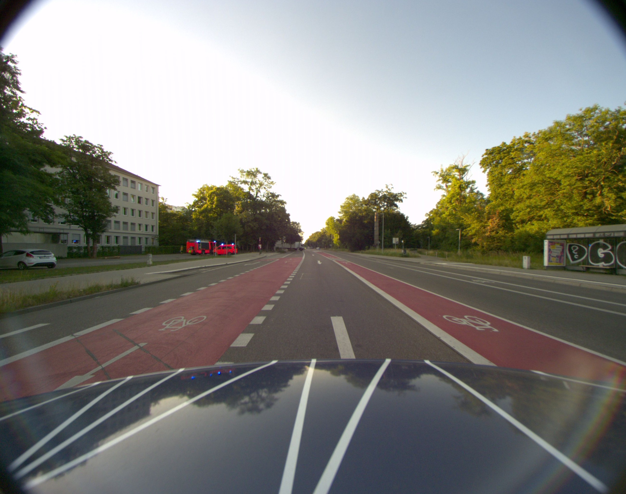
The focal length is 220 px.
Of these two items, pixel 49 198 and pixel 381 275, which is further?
pixel 49 198

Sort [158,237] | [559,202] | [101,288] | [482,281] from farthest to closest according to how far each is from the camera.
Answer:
[158,237], [559,202], [482,281], [101,288]

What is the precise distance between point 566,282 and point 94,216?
47.9 metres

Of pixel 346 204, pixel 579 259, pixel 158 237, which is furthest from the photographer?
pixel 346 204

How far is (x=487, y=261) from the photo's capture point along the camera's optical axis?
20.7 meters

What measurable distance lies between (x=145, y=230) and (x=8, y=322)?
5905 centimetres

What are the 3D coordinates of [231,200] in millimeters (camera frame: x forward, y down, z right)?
(59440, -13319, -22287)

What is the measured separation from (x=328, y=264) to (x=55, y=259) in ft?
68.9

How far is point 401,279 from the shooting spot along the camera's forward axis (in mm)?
11477

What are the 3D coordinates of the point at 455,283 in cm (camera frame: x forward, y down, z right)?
(1051, 161, 675)

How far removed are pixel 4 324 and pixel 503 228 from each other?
129 feet

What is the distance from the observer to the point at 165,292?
8.75m

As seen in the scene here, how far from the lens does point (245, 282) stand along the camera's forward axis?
10.6 m

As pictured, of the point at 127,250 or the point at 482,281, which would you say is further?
the point at 127,250

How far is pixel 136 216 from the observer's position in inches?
1999

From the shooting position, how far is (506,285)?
10288 mm

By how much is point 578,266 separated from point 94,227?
51.5m

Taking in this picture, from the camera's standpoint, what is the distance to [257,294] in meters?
7.87

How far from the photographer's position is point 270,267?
18.2m

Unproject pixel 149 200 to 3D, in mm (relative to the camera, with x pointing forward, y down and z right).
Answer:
(54231, -12033, -40712)

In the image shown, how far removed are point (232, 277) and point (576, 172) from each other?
3323cm

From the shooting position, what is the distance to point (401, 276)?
12.9 meters

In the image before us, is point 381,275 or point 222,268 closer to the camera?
point 381,275
